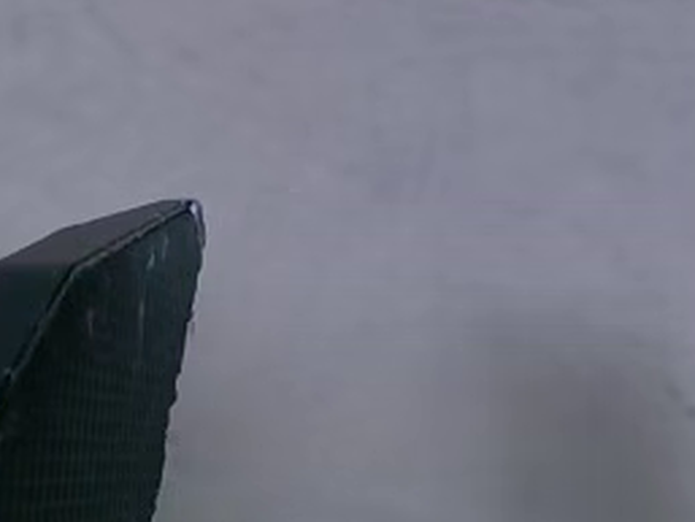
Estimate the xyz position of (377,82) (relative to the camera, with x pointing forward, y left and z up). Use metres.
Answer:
(0.180, -0.005, 0.030)

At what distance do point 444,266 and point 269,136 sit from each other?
3.6 cm

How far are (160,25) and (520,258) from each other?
0.245ft

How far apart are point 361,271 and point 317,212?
0.013m

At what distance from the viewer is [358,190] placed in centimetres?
16.3

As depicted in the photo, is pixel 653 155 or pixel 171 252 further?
pixel 653 155

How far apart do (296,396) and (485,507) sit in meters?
0.027

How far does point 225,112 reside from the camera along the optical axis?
17.1cm

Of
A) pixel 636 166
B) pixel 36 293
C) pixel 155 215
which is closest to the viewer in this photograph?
pixel 36 293

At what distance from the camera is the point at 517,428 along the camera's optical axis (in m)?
0.139

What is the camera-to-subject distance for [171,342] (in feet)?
0.317

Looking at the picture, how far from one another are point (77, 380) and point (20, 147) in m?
0.094

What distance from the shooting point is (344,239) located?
156 mm

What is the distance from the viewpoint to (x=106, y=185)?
6.23 inches

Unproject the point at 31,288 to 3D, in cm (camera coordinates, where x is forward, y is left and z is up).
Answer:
(7.7, 2.2, -0.2)

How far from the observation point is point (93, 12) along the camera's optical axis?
0.605 feet

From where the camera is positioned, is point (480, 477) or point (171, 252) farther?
point (480, 477)

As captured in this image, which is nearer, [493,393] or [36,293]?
[36,293]

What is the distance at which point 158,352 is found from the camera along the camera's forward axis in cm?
9.3

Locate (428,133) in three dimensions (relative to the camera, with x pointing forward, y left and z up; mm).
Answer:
(173, -13, 21)

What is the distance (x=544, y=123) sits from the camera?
0.591 ft

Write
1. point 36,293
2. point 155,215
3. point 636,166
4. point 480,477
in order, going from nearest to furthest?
1. point 36,293
2. point 155,215
3. point 480,477
4. point 636,166

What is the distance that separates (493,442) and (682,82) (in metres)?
0.090
